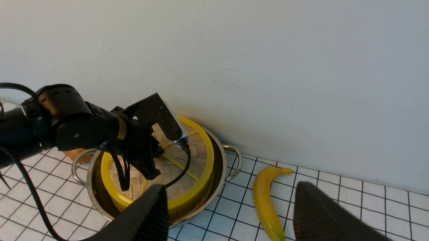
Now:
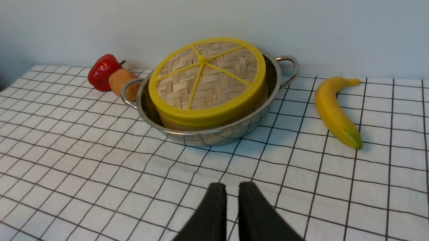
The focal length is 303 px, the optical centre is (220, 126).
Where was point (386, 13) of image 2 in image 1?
[317, 128]
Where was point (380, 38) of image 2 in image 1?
[310, 142]
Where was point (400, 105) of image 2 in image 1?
hidden
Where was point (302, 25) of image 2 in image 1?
[249, 120]
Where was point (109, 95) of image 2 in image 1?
[57, 152]
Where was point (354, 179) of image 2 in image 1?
out of view
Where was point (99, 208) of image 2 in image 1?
out of view
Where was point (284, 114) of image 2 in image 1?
[225, 198]
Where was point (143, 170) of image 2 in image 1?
out of view
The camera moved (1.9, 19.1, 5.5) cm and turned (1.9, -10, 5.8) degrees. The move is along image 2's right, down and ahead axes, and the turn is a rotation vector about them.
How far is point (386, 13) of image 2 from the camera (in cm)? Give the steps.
Match in image 1: (317, 128)
Lens distortion: small
Corrected for the turn = (317, 128) rotated by (-1.9, 10, -5.8) degrees = (380, 125)
Parallax in y = 125 - 13 = 112 px
Pixels from centre = 125 - 126 = -1 px
Depth = (focal length · move down - pixels from centre · move ahead) / parallax = (303 · 19.1 - (-1) · 5.5) / 112 = (5787.3 - (-5.5)) / 112 = 5792.8 / 112 = 51.7 cm
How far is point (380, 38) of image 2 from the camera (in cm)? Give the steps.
Match in image 1: (310, 142)
Lens distortion: small
Corrected for the turn = (310, 142) rotated by (-1.9, 10, -5.8) degrees = (373, 141)
Parallax in y = 141 - 38 = 103 px
Pixels from centre = 141 - 126 = 15 px
Depth = (focal length · move down - pixels from centre · move ahead) / parallax = (303 · 19.1 - 15 · 5.5) / 103 = (5787.3 - 82.5) / 103 = 5704.8 / 103 = 55.4 cm
